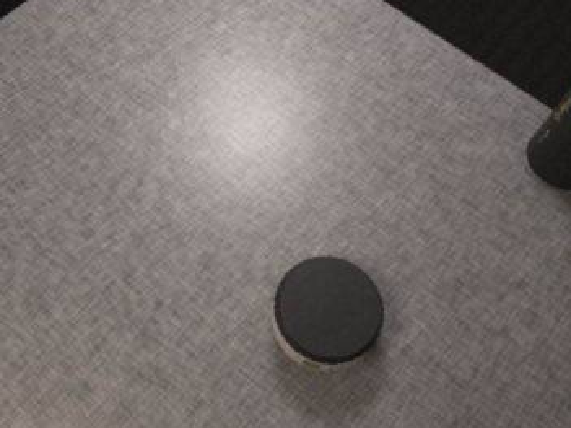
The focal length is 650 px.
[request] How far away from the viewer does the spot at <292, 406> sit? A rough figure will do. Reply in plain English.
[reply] That's 51 centimeters.
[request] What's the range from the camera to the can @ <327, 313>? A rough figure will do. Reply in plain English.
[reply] That's 50 centimeters.
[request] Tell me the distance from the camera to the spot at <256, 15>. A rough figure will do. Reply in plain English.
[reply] I'd say 67 centimeters.
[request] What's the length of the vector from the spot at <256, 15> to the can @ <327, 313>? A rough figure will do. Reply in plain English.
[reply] 33 centimeters
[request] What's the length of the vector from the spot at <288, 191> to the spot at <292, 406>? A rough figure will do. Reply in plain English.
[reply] Looks like 18 centimeters.
